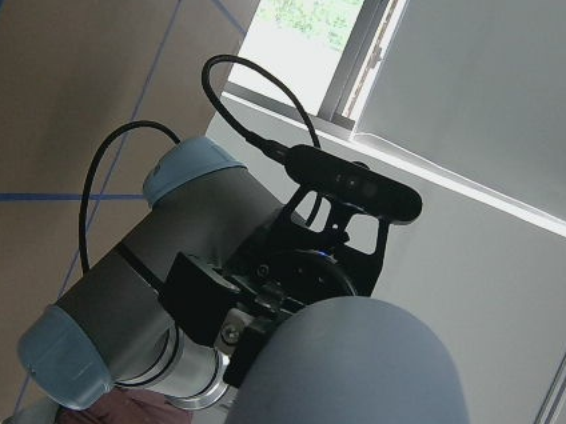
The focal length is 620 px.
Question: How far from the camera would you say the spot at (63,108) is in centimetres? Format: JSON
Answer: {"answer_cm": 82.2}

Question: I'm trying to figure out if the spot at (3,27) or the spot at (475,66) is closer to the camera. Which? Format: JSON
Answer: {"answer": "spot at (3,27)"}

Question: Give me the depth of the spot at (204,315). Use centimetres. Format: JSON
Answer: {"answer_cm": 32.3}

Question: Please determine how far apart the spot at (208,179) and the spot at (547,122) are. Use centimetres. Format: JSON
Answer: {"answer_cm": 206.2}

